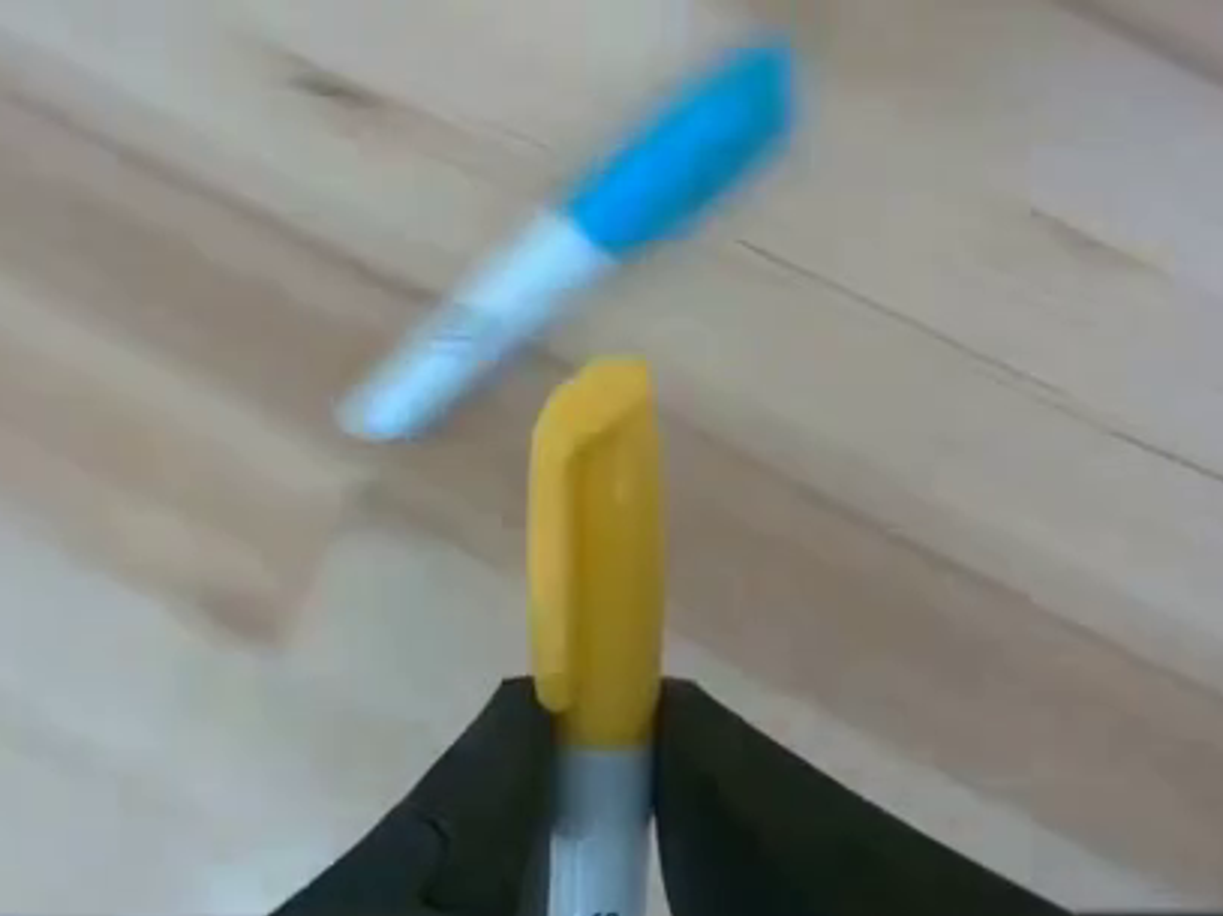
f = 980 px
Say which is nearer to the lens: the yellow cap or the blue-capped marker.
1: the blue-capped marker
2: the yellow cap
2
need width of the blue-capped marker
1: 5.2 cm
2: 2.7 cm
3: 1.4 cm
3
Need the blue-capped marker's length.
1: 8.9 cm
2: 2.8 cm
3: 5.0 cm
1
